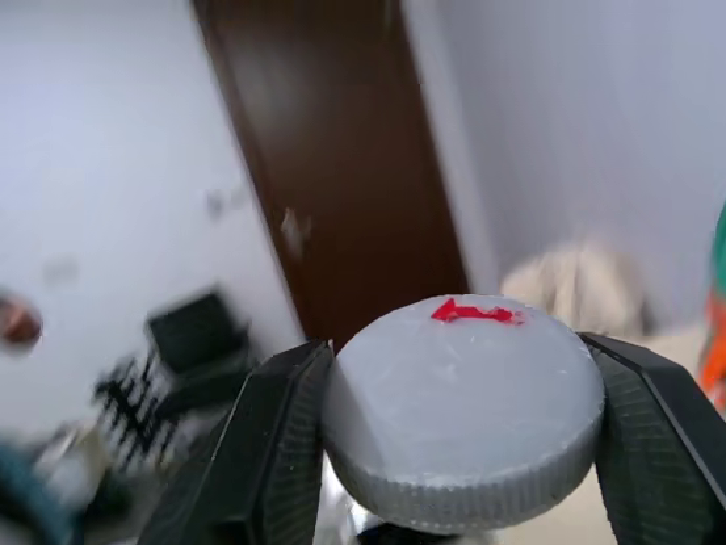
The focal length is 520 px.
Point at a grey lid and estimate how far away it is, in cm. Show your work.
Pixel: (462, 423)
Edges: (324, 414), (600, 414)
Apparent size = 600 - 324 = 276 px
Actual size ≈ 4.5 cm
Depth = focal length · actual size / apparent size = 520 · 4.5 / 276 = 8.5 cm
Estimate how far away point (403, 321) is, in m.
0.101
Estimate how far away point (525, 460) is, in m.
0.075
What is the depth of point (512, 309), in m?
0.100
